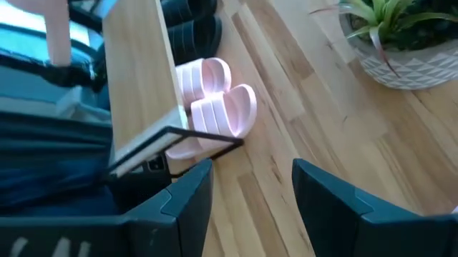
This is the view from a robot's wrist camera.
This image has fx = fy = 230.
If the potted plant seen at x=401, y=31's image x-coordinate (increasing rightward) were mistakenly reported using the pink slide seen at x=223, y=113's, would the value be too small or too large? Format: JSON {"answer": "too small"}
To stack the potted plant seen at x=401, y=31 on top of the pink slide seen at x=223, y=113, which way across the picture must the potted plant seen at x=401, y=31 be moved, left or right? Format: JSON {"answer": "left"}
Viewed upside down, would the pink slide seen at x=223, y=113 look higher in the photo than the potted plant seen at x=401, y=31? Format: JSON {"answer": "yes"}
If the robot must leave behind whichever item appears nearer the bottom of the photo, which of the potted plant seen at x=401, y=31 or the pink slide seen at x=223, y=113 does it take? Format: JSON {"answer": "the potted plant"}
